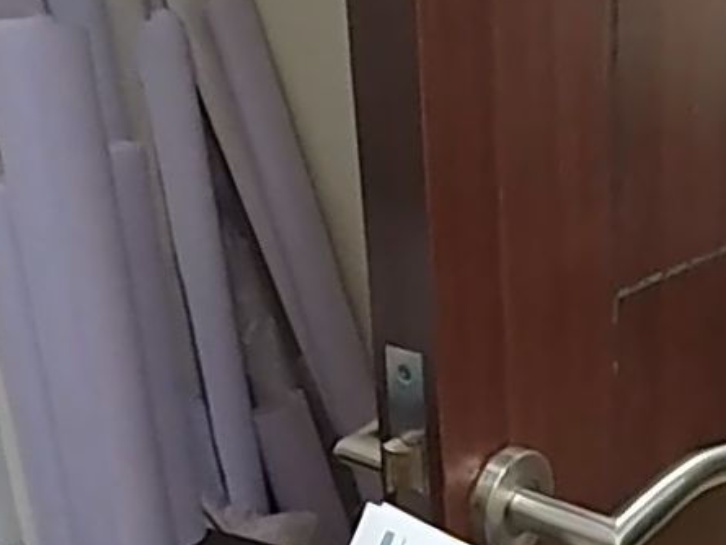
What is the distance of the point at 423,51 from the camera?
0.385 metres

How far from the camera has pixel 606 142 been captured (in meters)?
0.479

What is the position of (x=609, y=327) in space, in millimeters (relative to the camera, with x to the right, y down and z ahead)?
(131, 29, 507)

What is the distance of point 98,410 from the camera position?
0.818m

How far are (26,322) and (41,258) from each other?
5.7cm

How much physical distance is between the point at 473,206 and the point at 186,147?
780 millimetres

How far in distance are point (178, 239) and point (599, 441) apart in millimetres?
720

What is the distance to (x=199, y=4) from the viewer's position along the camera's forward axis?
1202 mm

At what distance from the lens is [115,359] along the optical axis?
32.22 inches

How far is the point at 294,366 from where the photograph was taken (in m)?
1.219

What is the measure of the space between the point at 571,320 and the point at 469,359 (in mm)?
78

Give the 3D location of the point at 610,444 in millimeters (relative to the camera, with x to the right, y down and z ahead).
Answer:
(137, 95, 524)

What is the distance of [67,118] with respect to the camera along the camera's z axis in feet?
2.472

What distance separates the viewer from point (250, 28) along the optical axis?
121.3cm

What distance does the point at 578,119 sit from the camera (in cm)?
46.1

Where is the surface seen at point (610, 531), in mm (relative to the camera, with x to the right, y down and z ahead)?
(108, 112, 411)
